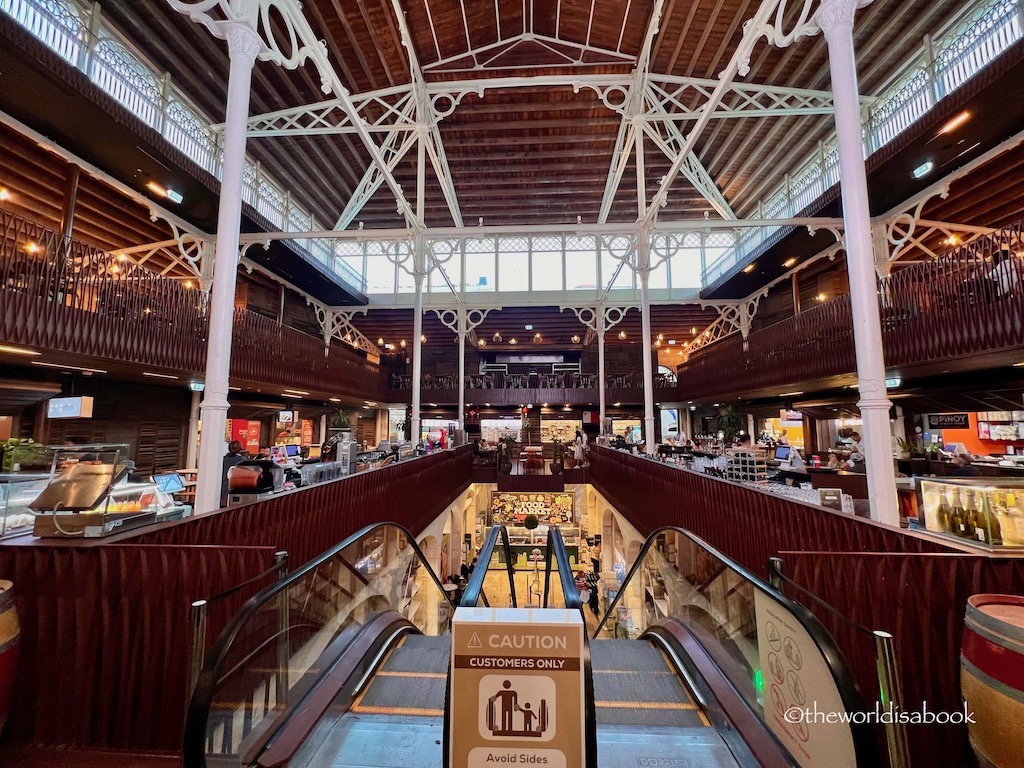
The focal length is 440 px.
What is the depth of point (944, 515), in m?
2.943
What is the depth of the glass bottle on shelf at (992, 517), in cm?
262.7
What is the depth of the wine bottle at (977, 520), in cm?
273.8
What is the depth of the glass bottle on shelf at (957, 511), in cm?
285.4
